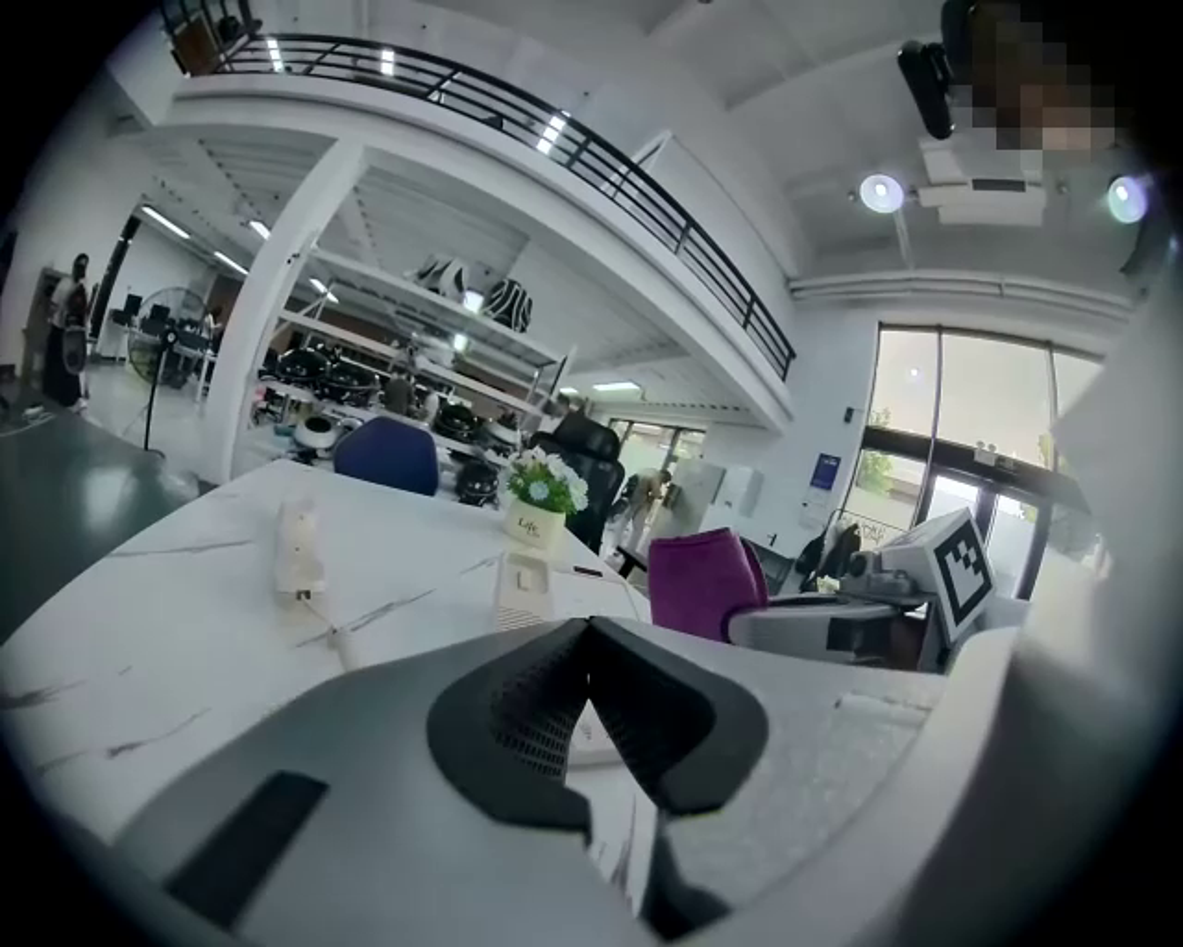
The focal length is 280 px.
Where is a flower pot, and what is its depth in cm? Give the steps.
Location: (536, 528)
Edges: (507, 515), (561, 534)
Size in pixels = √((561 - 507)² + (534 - 515)²) = 57 px
True size ≈ 11.6 cm
Distance from the camera = focal length · true size / size in pixels = 280 · 11.6 / 57 = 57.0 cm
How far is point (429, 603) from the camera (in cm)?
26.5
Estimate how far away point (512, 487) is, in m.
0.535
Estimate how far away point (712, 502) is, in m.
3.701
